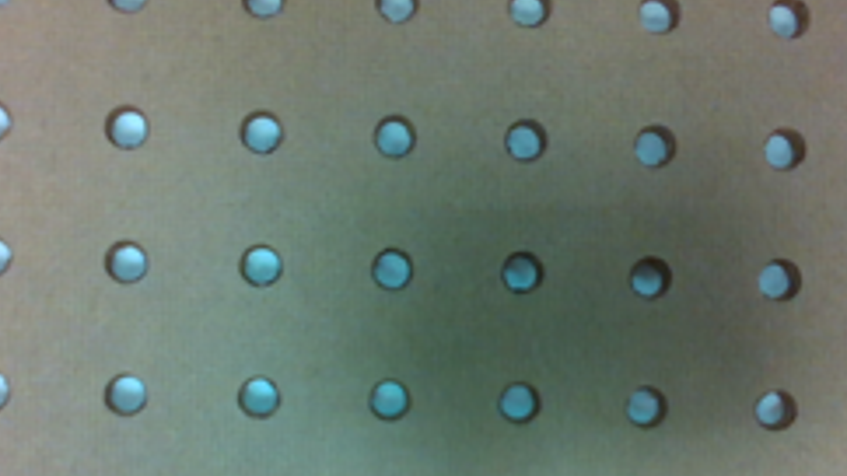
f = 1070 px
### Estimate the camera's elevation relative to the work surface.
20.1 cm

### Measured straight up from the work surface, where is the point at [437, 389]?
0.0 cm

